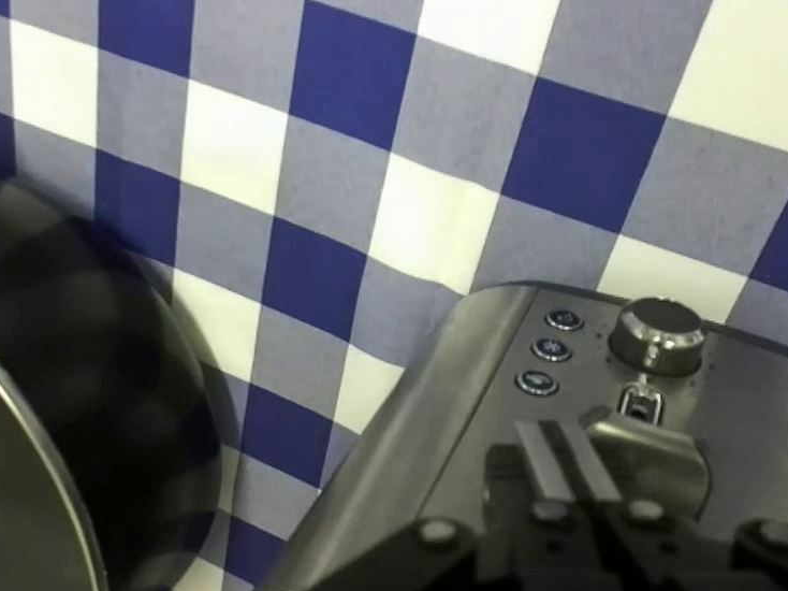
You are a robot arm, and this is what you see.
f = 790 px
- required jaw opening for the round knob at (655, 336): 2.5 centimeters.
